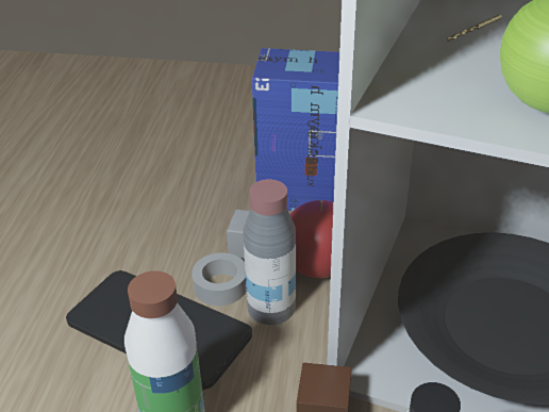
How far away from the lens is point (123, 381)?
1.964ft

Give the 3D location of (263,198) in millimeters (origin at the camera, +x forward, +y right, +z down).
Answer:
(571, -9, -6)

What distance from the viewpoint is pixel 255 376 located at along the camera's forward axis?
59.9cm

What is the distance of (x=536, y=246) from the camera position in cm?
67.5

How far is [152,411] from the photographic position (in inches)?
20.28

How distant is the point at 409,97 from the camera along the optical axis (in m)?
0.442

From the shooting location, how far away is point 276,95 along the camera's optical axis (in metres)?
0.683

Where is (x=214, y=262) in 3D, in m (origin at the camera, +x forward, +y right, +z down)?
(0.683, -0.055, 0.052)

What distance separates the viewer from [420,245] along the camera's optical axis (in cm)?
70.9

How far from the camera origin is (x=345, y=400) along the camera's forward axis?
0.533m

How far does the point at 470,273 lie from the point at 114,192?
0.383m
